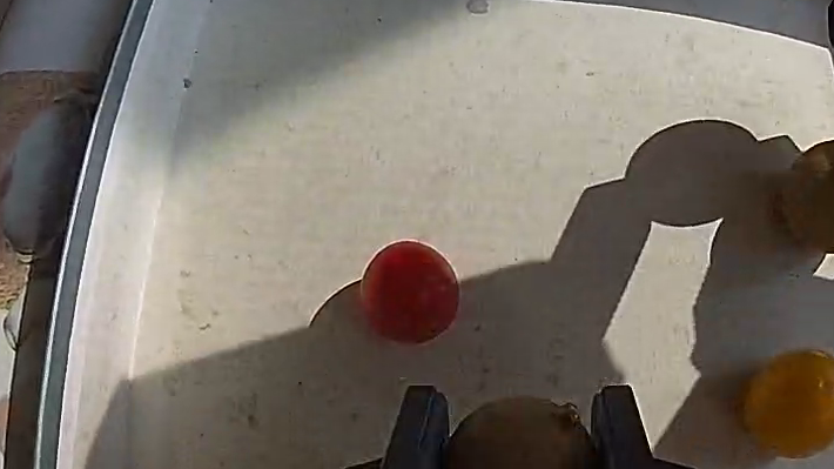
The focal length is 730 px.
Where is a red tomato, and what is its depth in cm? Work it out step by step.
Location: (411, 296)
Edge pixels: (409, 241), (409, 342)
Apparent span = 342 − 241 = 101 px
Physical span ≈ 2.0 cm
Depth = focal length × physical span / apparent span = 730 × 2.0 / 101 = 14.5 cm
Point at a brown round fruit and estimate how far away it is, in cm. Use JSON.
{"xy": [523, 460], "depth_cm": 10.2}
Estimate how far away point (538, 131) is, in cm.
17.1
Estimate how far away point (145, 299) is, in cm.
15.2
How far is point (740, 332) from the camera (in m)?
0.158
